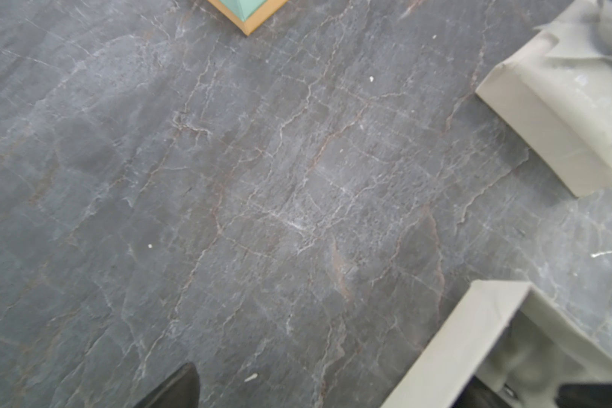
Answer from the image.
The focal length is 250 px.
| gripper advance to level with the white bow box at (554, 98) | 2.6 inches |
| Hand cam up/down from the gripper axis for the white bow box at (554, 98) | up |
| the white bow box at (554, 98) sideways distance from gripper | right: 4.2 inches |
